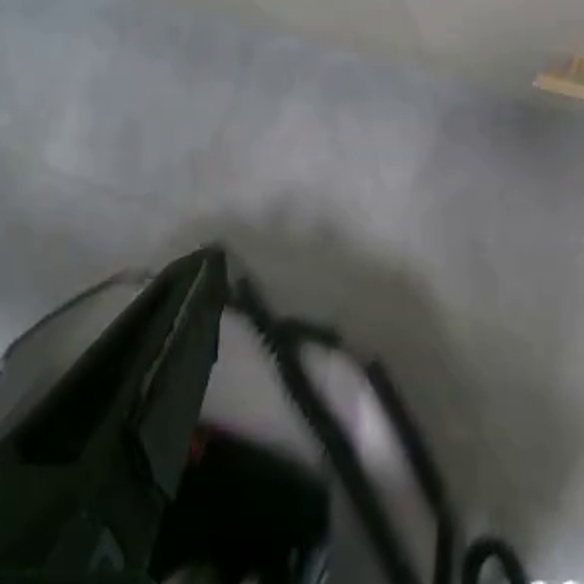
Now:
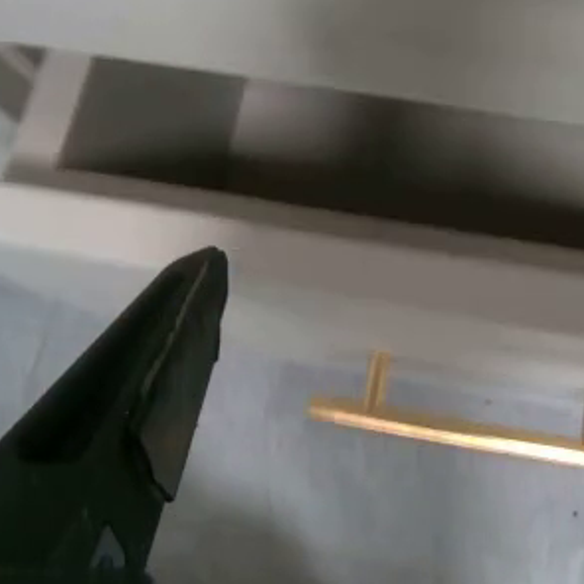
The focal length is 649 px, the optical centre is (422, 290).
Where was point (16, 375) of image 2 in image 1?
[208, 128]
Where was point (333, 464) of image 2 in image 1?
[470, 235]
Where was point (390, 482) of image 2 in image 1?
[520, 257]
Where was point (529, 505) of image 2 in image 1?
out of view
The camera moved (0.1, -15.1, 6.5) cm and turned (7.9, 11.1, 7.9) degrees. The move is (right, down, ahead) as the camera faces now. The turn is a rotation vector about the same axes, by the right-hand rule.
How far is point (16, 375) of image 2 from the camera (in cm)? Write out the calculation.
Same point in image 1: (208, 128)
Lens distortion: small
Without the rotation = (208, 128) rotated by (-7.9, -11.1, -7.9) degrees = (48, 252)
Disparity in y = 252 − 375 = -123 px
Pixels from centre = 252 − 290 = -38 px
Depth = (focal length × move down − pixels from centre × move ahead) ÷ disparity = (649 × (-15.1) − (-38) × 6.5) ÷ (-123) = (-9799.9 − (-247)) ÷ (-123) = -9552.9 ÷ (-123) = 77.7 cm
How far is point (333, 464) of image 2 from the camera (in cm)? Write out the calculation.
Same point in image 1: (470, 235)
Lens distortion: small
Without the rotation = (470, 235) rotated by (-7.9, -11.1, -7.9) degrees = (342, 327)
Disparity in y = 327 − 464 = -137 px
Pixels from centre = 327 − 290 = 37 px
Depth = (focal length × move down − pixels from centre × move ahead) ÷ disparity = (649 × (-15.1) − 37 × 6.5) ÷ (-137) = (-9799.9 − 240.5) ÷ (-137) = -10040.4 ÷ (-137) = 73.3 cm
